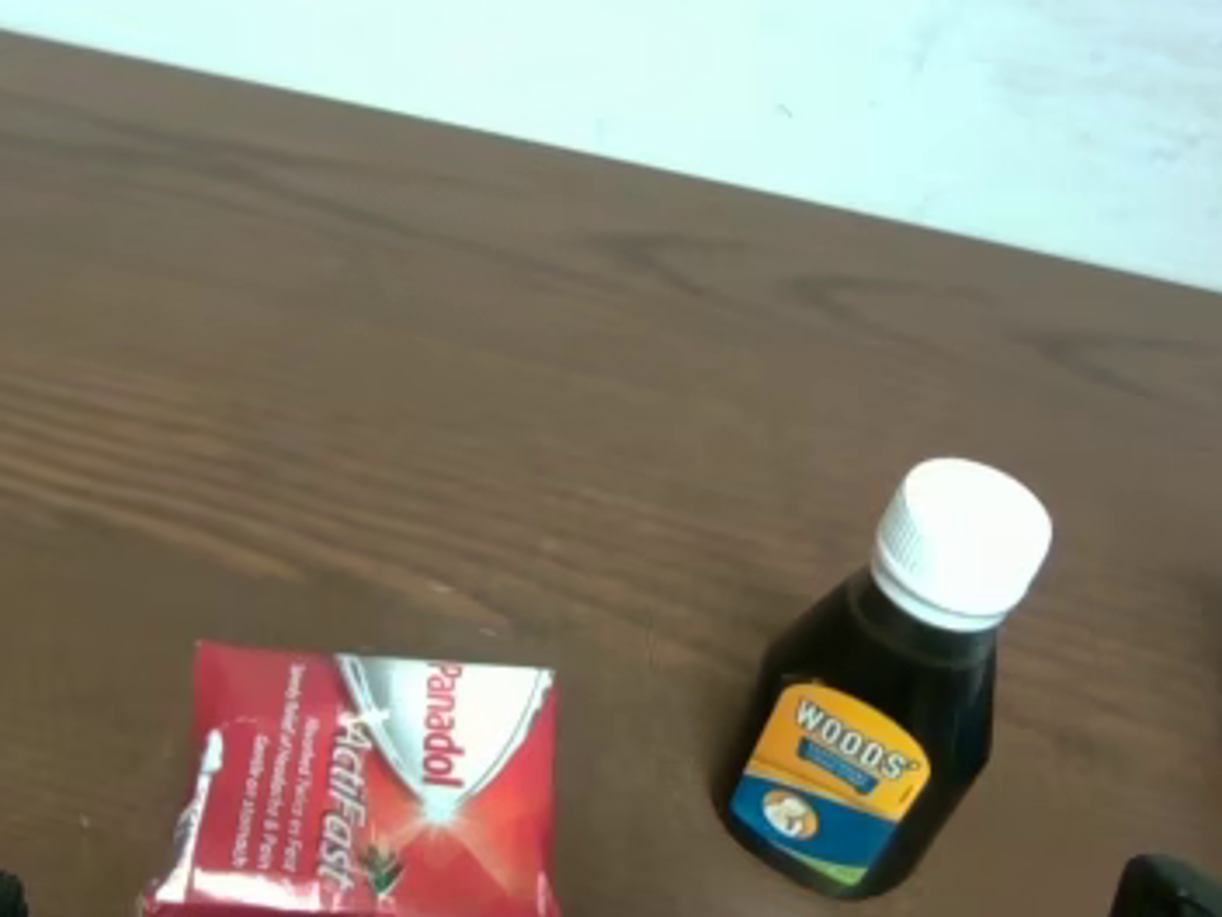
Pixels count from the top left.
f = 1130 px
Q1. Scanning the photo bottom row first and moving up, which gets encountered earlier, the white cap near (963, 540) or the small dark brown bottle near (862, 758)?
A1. the small dark brown bottle

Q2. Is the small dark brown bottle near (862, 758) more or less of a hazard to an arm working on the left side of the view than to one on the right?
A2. less

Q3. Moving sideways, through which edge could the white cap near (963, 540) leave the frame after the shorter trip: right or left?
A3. right

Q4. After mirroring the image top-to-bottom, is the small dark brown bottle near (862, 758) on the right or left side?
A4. right

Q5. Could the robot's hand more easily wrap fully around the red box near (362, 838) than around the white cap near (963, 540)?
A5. no

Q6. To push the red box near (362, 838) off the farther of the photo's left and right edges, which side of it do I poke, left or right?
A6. left

